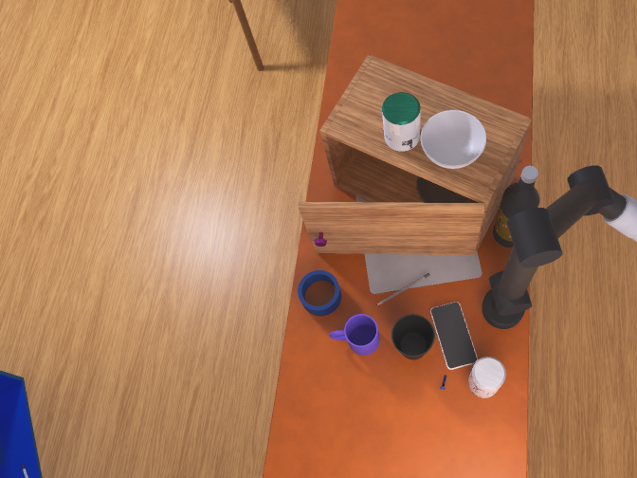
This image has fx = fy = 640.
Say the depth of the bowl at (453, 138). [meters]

1.30

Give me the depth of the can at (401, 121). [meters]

1.21

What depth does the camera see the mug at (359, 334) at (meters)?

1.44

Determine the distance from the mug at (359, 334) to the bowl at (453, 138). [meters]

0.48

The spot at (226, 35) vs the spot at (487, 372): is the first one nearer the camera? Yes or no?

No.

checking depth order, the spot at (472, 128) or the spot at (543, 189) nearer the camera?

spot at (472, 128)

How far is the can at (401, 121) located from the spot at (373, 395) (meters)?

0.59

